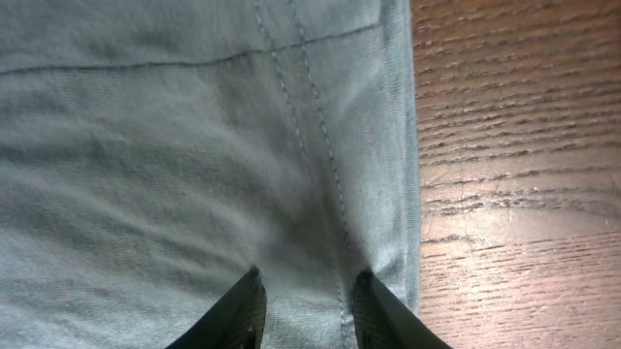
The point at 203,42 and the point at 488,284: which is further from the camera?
the point at 488,284
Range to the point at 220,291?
4 in
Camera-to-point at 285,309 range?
4 in
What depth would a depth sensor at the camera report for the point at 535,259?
4 in
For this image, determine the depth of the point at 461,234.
4 in
